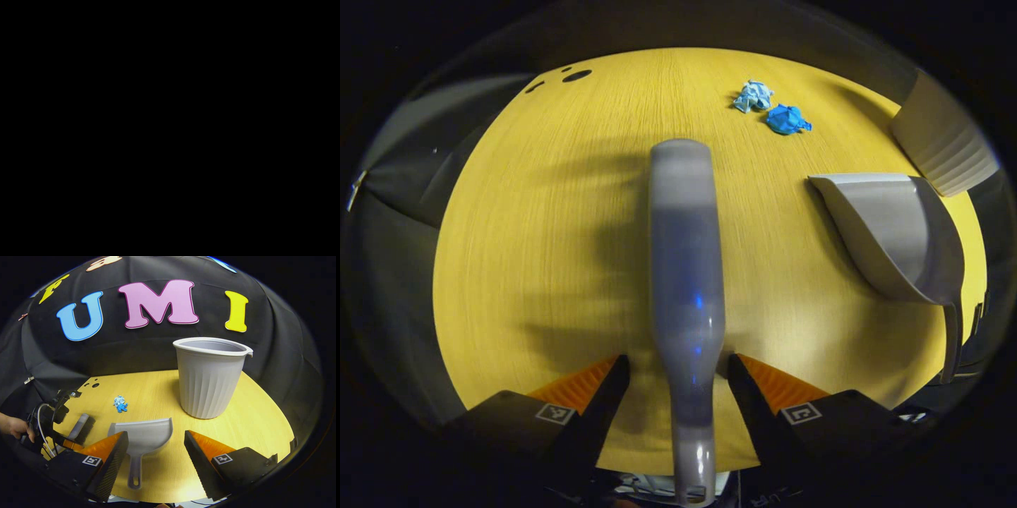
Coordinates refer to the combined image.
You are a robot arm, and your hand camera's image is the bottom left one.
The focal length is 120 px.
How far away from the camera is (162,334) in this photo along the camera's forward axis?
19.32 inches

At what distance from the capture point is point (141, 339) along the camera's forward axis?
1.649 ft

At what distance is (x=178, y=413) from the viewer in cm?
37.9

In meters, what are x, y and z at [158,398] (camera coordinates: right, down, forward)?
(-0.036, 0.080, 0.457)

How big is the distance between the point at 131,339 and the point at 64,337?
1.488 ft

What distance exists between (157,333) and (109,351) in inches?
11.17

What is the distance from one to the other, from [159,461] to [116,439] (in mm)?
188

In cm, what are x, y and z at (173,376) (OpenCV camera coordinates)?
(3.5, -3.2, 62.1)

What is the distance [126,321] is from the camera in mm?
427

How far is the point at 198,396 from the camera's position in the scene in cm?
28.7

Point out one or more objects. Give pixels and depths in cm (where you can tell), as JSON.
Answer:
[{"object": "counter", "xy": [244, 431]}, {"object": "broom", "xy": [81, 425], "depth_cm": 26.1}]

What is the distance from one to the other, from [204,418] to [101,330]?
25.19 inches

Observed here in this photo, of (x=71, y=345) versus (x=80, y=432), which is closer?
(x=80, y=432)

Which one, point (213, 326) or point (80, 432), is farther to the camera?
point (213, 326)

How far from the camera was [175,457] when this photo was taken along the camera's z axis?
0.23 meters

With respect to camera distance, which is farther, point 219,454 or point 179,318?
point 179,318

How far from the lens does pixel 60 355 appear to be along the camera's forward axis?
1.517 feet

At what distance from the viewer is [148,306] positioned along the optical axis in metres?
0.39
